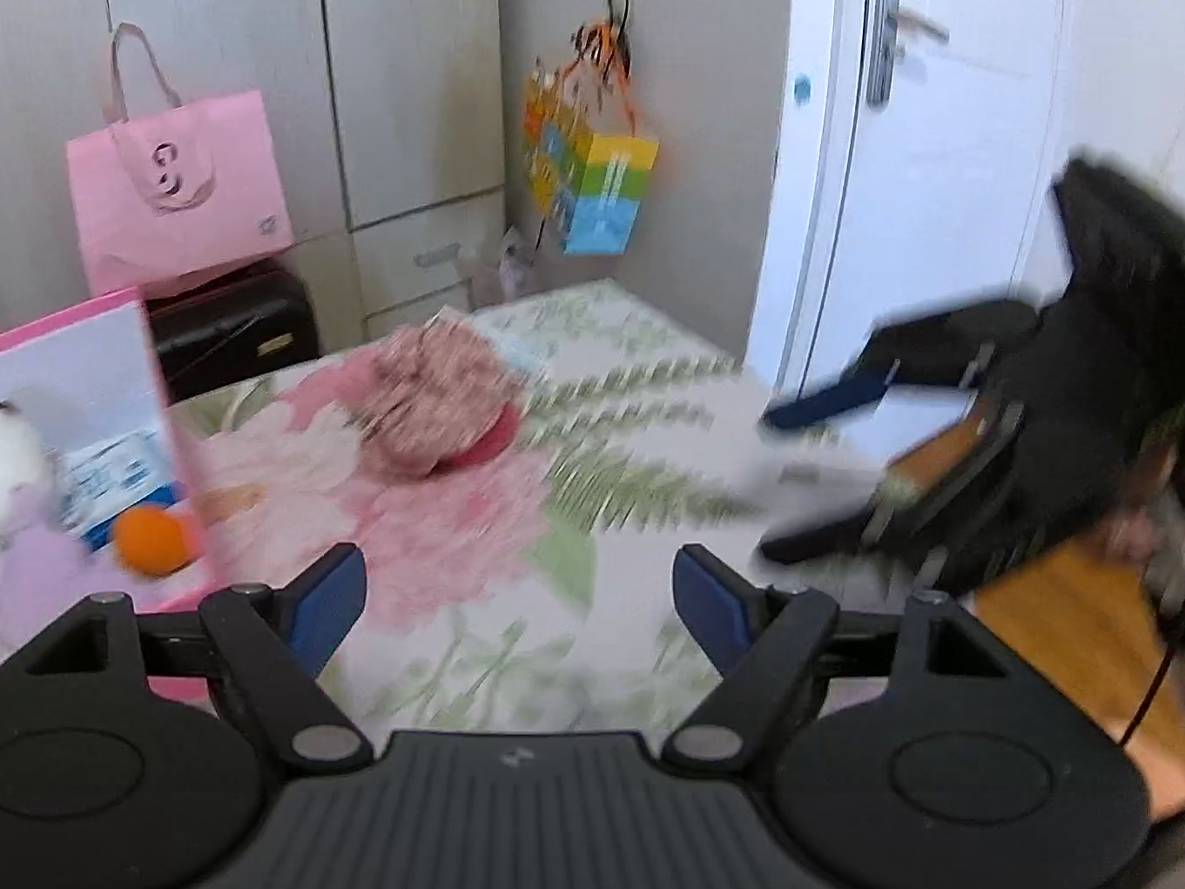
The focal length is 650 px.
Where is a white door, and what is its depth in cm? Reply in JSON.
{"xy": [898, 128], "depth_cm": 76.7}
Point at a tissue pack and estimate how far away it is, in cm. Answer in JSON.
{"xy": [113, 476], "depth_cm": 35.5}
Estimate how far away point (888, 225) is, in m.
0.87
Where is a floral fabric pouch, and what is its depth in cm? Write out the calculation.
Location: (432, 389)
Edge pixels: (365, 450), (486, 341)
Span in the image = sqrt((486 - 365)^2 + (450 - 341)^2) = 163 px
Real span ≈ 9.9 cm
Depth = focal length * real span / span in the image = 650 * 9.9 / 163 = 39.5 cm
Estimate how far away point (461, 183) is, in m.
1.23
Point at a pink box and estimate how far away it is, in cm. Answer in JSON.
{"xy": [27, 337], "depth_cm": 34.7}
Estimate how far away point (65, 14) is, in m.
0.65
